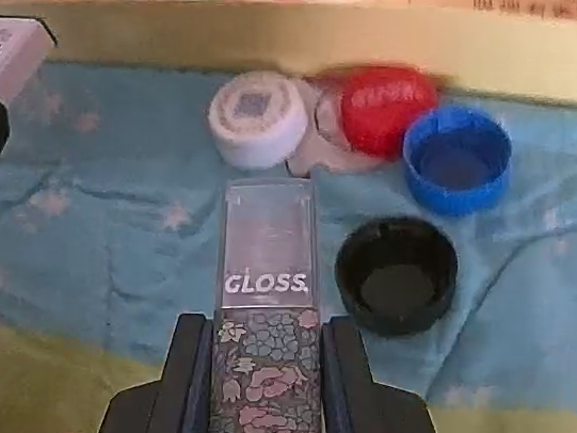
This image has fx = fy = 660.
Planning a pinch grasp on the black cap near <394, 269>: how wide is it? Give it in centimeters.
About 3.0 cm across.
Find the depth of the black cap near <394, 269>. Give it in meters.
It's roughly 0.165 m from the lens.
